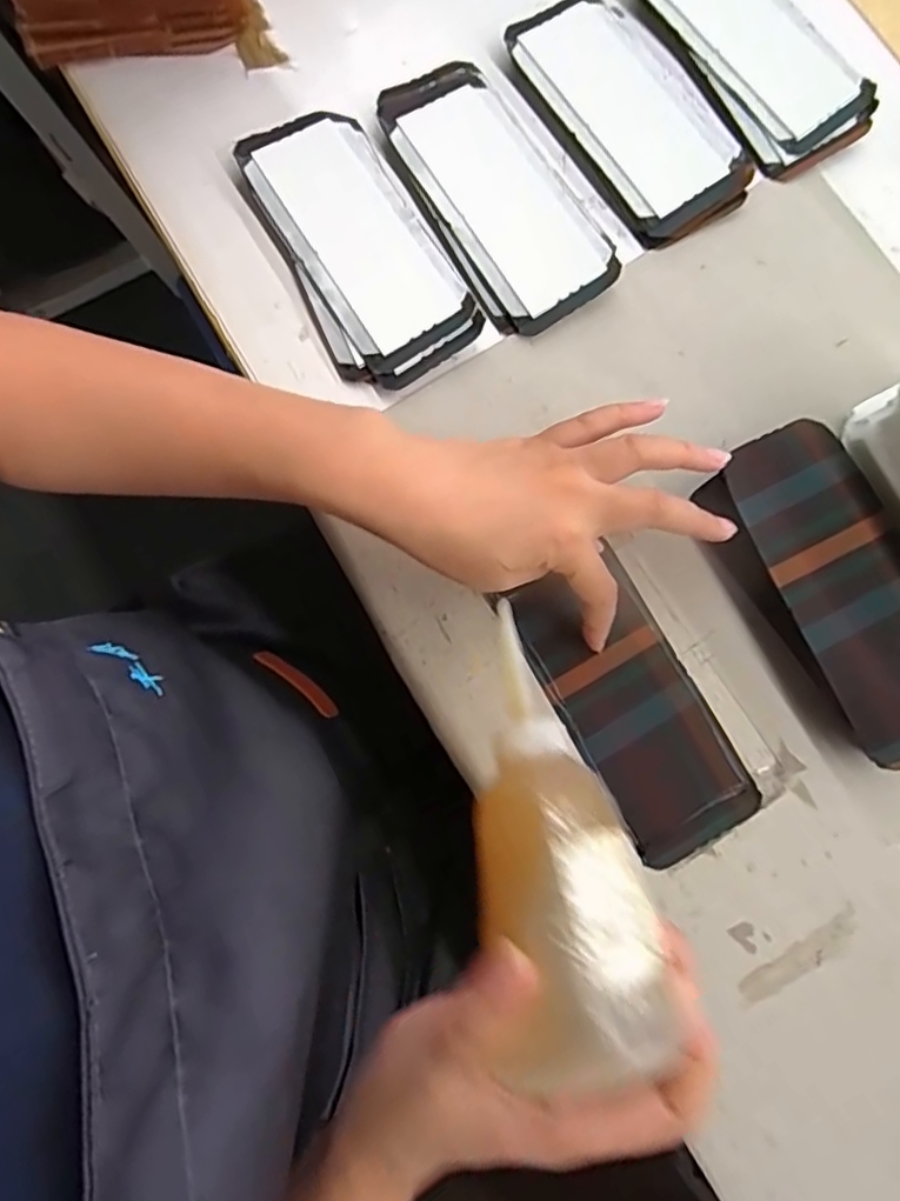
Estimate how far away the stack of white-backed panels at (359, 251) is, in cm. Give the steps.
Edges: (297, 119), (426, 375)
True size ≈ 16.6 cm
Size in the image = √((426 − 297)² + (375 − 119)²) = 287 px
Focal length ≈ 720 px
Distance from the camera = focal length × true size ÷ size in the image = 720 × 16.6 ÷ 287 = 41.6 cm
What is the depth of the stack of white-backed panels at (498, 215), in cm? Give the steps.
Edges: (424, 75), (570, 314)
True size ≈ 16.7 cm
Size in the image = √((570 − 424)² + (314 − 75)²) = 280 px
Distance from the camera = focal length × true size ÷ size in the image = 720 × 16.7 ÷ 280 = 42.9 cm
